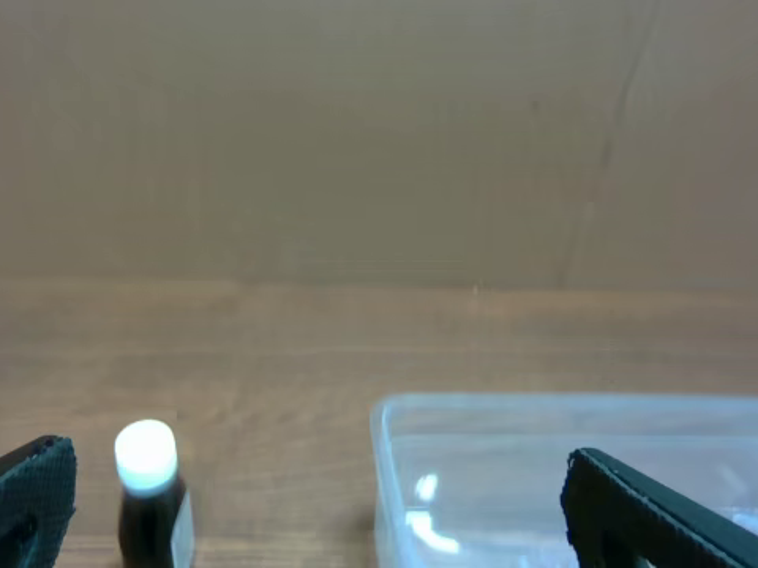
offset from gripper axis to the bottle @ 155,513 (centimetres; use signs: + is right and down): -8.4, 15.2
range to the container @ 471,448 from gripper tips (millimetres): 272
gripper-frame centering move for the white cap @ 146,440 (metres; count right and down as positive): -0.089, 0.118
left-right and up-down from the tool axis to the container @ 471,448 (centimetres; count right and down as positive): 10.1, 17.2
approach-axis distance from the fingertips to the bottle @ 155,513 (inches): 4.5
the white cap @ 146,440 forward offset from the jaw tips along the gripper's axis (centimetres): 13.3
